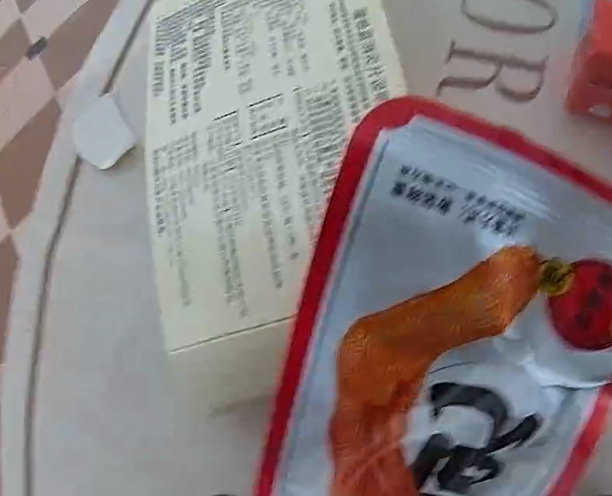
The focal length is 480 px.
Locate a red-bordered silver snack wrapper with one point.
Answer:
(451, 428)

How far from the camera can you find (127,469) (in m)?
0.14

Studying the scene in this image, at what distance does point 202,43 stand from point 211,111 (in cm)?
3.4

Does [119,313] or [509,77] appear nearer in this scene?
[509,77]

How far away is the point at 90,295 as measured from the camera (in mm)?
158

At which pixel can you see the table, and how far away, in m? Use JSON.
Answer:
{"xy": [21, 336], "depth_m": 0.169}

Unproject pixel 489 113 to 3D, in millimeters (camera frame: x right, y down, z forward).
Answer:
(48, -40, 123)

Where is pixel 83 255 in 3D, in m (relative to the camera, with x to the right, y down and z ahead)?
(-0.082, -0.002, 0.163)

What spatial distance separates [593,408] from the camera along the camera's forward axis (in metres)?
0.07

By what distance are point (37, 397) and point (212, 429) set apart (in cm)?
8.5

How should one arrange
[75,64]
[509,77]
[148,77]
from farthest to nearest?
[75,64] > [148,77] > [509,77]

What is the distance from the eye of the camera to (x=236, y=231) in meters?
0.14

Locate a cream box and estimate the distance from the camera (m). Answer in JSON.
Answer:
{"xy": [255, 172], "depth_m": 0.143}

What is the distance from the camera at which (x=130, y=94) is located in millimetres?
173

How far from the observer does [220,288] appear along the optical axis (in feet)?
0.46

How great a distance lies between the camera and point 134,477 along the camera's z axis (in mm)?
138

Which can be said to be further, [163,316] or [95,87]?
[95,87]

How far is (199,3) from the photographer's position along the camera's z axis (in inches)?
6.82

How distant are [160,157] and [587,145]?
13.2cm

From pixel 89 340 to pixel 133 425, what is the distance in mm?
34
